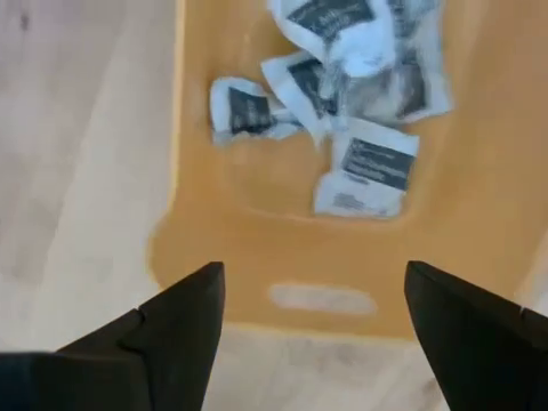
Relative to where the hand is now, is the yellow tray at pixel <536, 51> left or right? Right
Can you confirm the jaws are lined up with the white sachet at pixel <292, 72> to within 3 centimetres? No
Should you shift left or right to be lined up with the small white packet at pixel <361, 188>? Right
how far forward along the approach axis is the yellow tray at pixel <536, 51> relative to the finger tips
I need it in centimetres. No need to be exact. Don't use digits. Five centimetres
